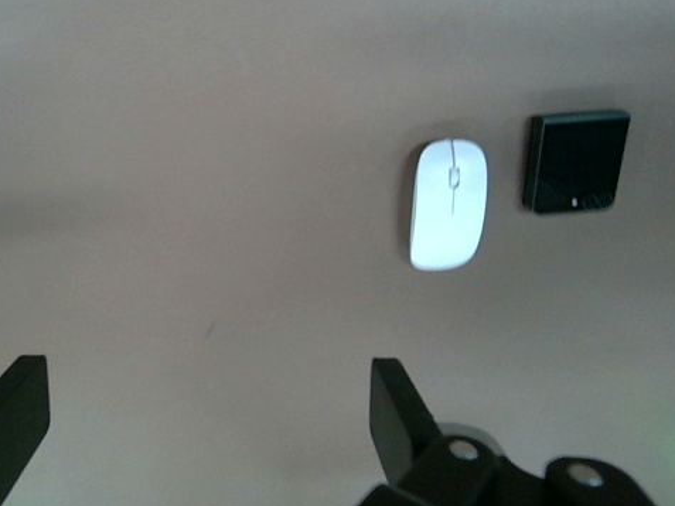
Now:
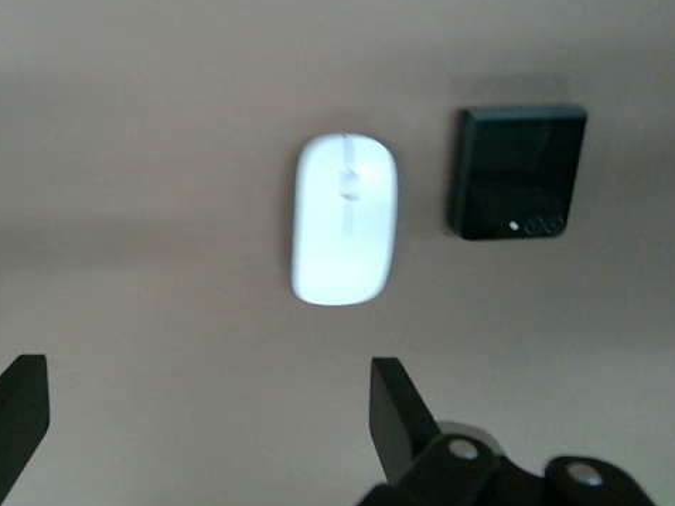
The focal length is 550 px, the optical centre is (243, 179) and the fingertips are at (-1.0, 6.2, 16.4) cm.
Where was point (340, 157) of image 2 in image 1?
[447, 157]
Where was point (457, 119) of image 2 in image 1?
[530, 124]
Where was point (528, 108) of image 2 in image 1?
[584, 113]
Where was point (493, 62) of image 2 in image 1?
[557, 80]
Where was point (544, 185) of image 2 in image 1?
[597, 171]
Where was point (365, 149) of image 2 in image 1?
[465, 149]
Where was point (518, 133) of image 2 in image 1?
[576, 133]
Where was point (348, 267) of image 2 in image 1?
[450, 239]
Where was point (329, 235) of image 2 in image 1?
[437, 216]
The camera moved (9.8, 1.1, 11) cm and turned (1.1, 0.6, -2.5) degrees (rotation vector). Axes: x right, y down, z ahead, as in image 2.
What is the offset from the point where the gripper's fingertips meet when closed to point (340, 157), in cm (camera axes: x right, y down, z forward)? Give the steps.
Match in image 1: (447, 157)
Lens distortion: small
With the camera's turn undone = (447, 157) rotated by (-1.1, -0.6, 2.5) degrees = (441, 176)
Shift in x = 441 - 340 = 101 px
Pixels from centre = 441 - 243 = 198 px
Depth = (focal length × move right - pixels from centre × move ahead) / shift = (550 × 9.8 - 198 × 11) / 101 = (5390 - 2178) / 101 = 3212 / 101 = 31.8 cm
Right of the camera = (x - centre x) × depth / focal length = (340 - 243) × 31.8 / 550 = 5.6 cm
Down from the camera = (y - centre y) × depth / focal length = (157 - 179) × 31.8 / 550 = -1.3 cm
From the fingertips = (right, down, depth) - fingertips = (5.6, -1.3, 31.8) - (-1.0, 6.2, 16.4) = (6.6, -7.5, 15.4) cm
Between the fingers? no
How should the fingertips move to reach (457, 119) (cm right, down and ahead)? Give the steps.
Match in image 1: (530, 124)
Lens distortion: small
With the camera's turn undone = (530, 124) rotated by (-1.1, -0.6, 2.5) degrees = (524, 147)
Shift in x = 524 - 457 = 67 px
Pixels from centre = 524 - 243 = 281 px
Depth = (focal length × move right - pixels from centre × move ahead) / shift = (550 × 9.8 - 281 × 11) / 67 = (5390 - 3091) / 67 = 2299 / 67 = 34.3 cm
Right of the camera = (x - centre x) × depth / focal length = (457 - 243) × 34.3 / 550 = 13.3 cm
Down from the camera = (y - centre y) × depth / focal length = (119 - 179) × 34.3 / 550 = -3.7 cm
From the fingertips = (right, down, depth) - fingertips = (13.3, -3.7, 34.3) - (-1.0, 6.2, 16.4) = (14.3, -9.9, 17.9) cm
Between the fingers? no
